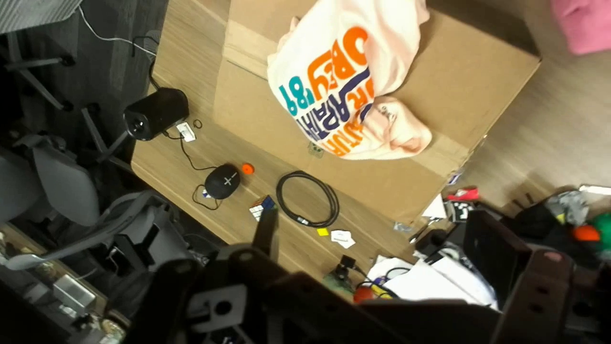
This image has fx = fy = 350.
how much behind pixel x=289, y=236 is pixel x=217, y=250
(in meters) 1.38
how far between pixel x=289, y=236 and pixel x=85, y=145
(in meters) 2.29
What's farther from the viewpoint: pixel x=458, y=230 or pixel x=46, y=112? pixel x=46, y=112
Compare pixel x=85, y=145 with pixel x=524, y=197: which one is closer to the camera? pixel x=524, y=197
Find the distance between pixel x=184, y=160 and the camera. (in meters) 1.25
